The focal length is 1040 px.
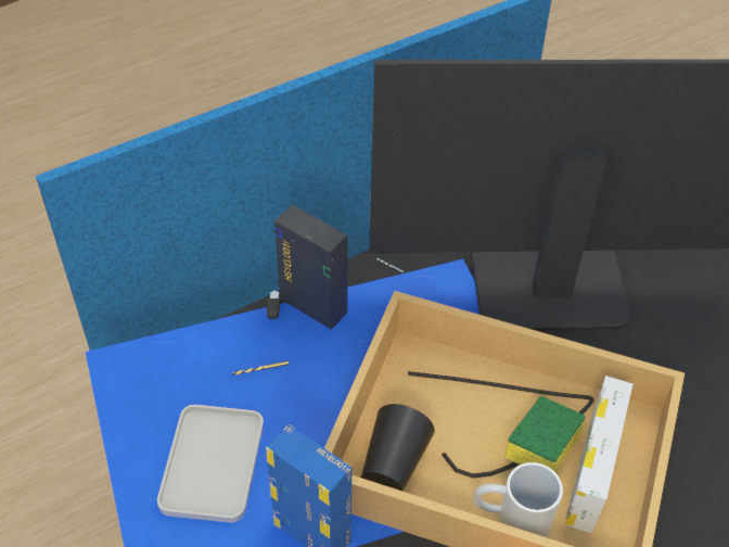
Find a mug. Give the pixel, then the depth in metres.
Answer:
[529,493], 1.285 metres

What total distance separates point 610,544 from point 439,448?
0.796ft

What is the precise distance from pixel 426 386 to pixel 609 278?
1.110 feet

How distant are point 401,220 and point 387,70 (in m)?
0.26

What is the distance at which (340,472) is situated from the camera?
1.12 m

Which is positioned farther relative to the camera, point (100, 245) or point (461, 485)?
point (100, 245)

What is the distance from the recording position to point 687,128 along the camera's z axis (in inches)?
51.18

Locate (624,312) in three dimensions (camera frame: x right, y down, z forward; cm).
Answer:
(37.6, 5.6, 149.0)

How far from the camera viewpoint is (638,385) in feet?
4.51

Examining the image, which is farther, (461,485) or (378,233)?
(378,233)

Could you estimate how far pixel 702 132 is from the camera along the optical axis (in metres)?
1.31

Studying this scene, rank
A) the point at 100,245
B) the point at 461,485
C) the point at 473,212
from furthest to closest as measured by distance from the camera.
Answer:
the point at 100,245 → the point at 473,212 → the point at 461,485

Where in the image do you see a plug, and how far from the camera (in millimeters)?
(273, 306), 1482 millimeters

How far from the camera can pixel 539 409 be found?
1.34 metres

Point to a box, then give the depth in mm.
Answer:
(311, 266), 1397 mm

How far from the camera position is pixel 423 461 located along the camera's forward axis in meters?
1.33

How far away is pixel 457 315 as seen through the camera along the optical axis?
1399mm

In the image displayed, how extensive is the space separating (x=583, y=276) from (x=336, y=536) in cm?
57.2

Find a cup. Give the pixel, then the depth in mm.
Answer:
(396, 445), 1266 mm

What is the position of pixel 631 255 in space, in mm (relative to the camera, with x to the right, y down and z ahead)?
(409, -27, 1576)

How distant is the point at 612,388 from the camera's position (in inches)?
51.34
